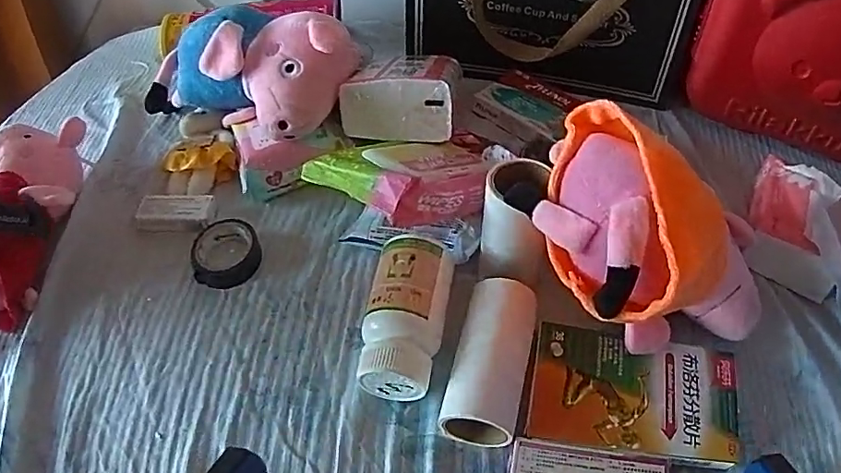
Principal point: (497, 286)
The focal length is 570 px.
Prompt: What is the position of the cardboard tube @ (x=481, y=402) expressed in the camera frame? Axes: x right, y down, z forward. Answer in millimetres.
Response: -10, 63, 322

Prompt: Give me the signed offset of the white bottle from the camera along each of the axes x right, y down, z forward, in millimetres.
Response: -58, 9, 346

